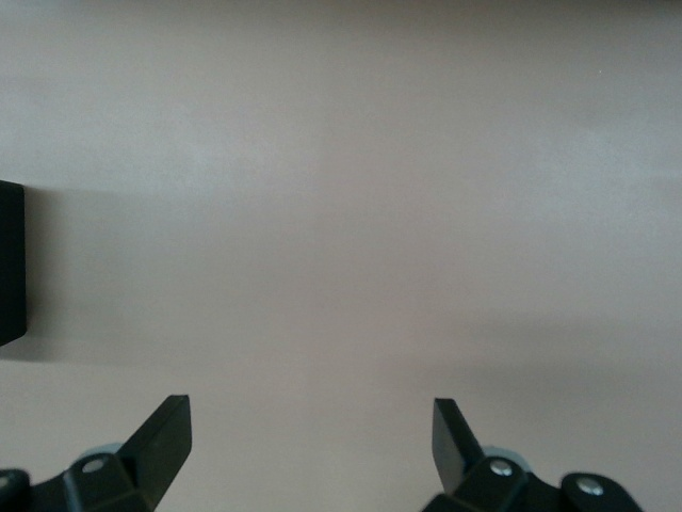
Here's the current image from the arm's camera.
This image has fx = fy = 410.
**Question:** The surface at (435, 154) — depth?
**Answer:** 55.6 centimeters.

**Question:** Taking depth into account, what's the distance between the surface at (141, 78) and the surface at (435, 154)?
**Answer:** 41.7 centimeters.

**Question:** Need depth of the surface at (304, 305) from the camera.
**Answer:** 58.0 centimeters.

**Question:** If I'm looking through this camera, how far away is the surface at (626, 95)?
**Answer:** 53.9 centimeters.

